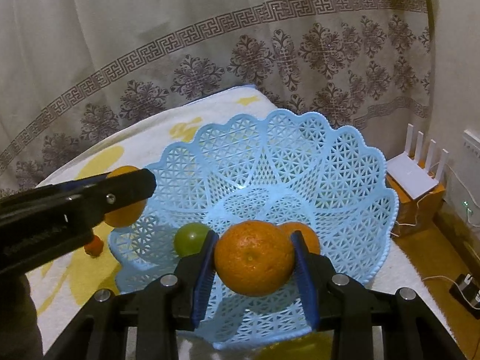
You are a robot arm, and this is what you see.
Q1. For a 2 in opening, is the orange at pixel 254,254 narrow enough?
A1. Yes

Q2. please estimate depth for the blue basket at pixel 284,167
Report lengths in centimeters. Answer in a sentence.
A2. The z-distance from the camera to the blue basket at pixel 284,167 is 23.1 cm.

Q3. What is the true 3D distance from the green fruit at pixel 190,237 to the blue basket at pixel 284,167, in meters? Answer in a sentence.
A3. The vector from the green fruit at pixel 190,237 to the blue basket at pixel 284,167 has a length of 0.118 m.

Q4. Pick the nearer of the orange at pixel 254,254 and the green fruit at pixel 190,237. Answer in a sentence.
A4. Between the orange at pixel 254,254 and the green fruit at pixel 190,237, the one more in the foreground is the orange.

